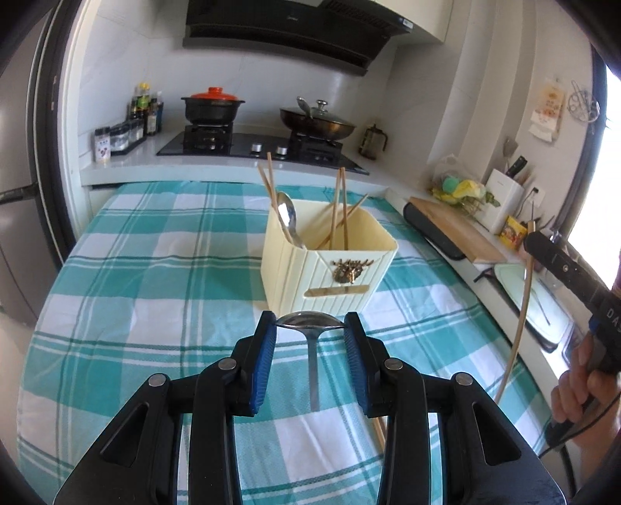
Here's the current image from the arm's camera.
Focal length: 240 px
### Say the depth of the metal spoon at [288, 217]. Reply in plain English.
Close to 33.8 cm.

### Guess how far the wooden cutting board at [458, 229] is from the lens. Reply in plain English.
It's 58.8 cm away.

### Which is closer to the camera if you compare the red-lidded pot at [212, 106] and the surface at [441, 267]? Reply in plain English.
The surface at [441, 267], I think.

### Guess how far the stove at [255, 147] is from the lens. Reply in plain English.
Maybe 71.6 cm.

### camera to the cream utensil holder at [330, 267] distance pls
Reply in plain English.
The camera is 27.8 cm from the cream utensil holder at [330, 267].

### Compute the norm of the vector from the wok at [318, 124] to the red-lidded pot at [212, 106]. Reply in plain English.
38.3 cm or so.

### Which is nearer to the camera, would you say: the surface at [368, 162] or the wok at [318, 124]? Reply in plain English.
The wok at [318, 124], I think.

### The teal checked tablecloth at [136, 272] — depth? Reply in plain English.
Somewhere near 31.2 cm.

